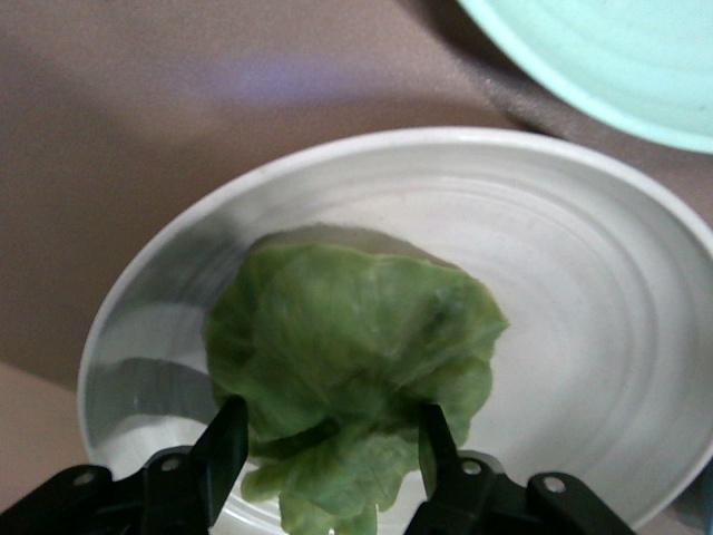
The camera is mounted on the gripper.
### How far and in which direction is the green wrinkled lettuce from the gripper's fingertips? Give it as x, y, z in inches using camera axes x forward, y left, z up.
[-1.8, -0.3, 1.8]

